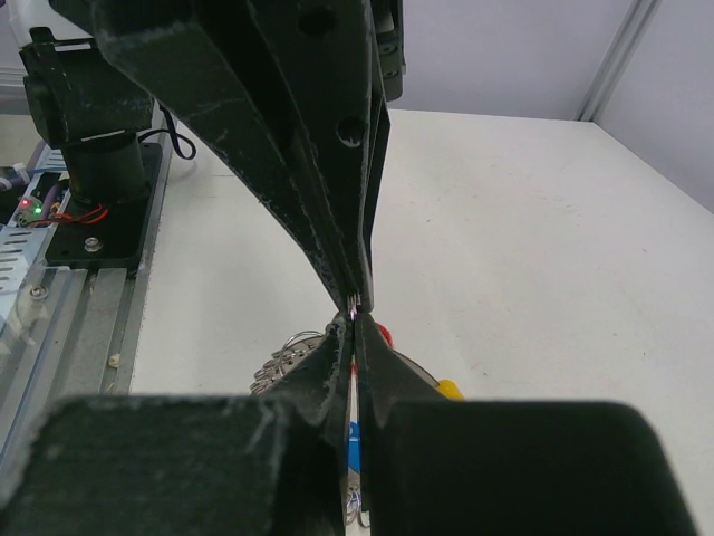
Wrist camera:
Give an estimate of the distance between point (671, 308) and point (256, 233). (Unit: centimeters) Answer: 41.4 cm
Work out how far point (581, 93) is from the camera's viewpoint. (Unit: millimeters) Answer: 802 mm
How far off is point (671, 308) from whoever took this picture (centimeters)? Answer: 42.6 cm
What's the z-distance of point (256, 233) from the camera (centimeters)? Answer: 41.5 cm
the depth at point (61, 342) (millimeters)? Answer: 304 mm
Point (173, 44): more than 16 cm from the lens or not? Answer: no
